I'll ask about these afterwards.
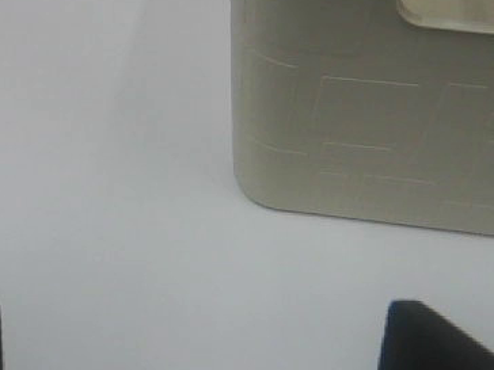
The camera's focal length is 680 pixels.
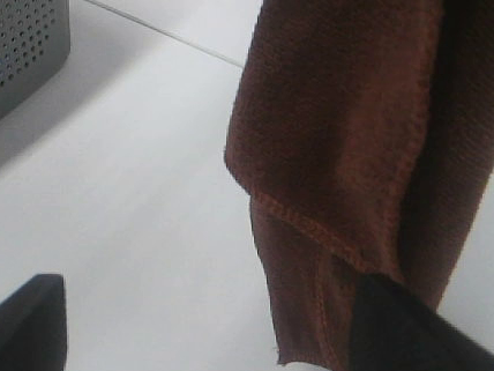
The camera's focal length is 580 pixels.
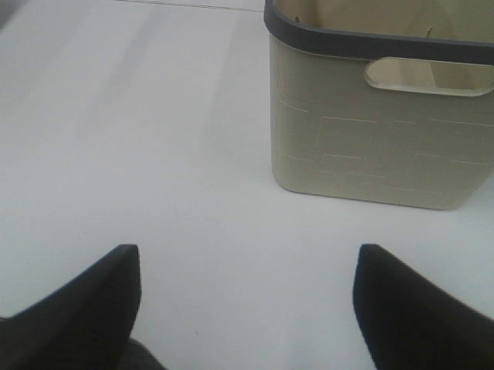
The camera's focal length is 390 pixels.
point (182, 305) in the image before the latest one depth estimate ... 38.4 centimeters.
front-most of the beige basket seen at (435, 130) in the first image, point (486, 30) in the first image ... Point (486, 30) in the first image.
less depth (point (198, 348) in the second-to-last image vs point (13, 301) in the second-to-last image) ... Point (13, 301) in the second-to-last image.
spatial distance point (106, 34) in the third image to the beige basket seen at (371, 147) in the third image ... 47.3 centimeters.
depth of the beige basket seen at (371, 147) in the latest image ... 34.9 centimeters.
